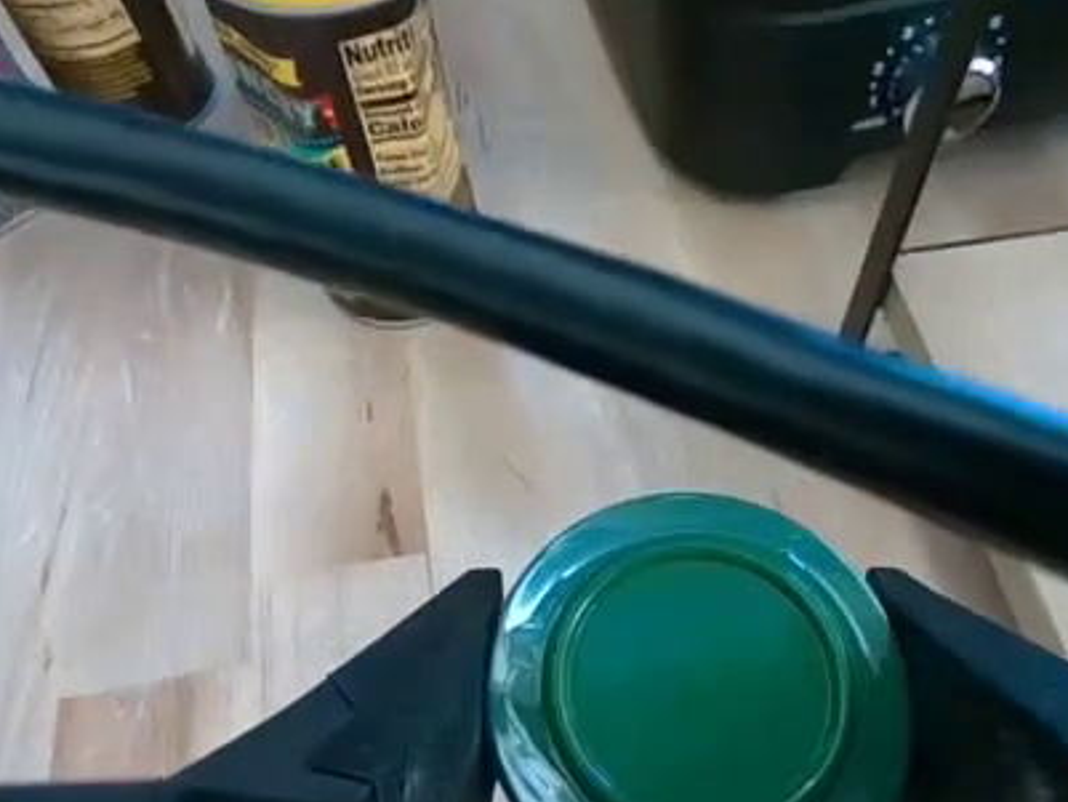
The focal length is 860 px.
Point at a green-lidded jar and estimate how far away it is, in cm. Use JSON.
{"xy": [699, 696], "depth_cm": 8.2}
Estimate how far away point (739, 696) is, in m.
0.082
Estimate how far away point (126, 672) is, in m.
0.197
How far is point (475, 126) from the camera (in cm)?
29.2
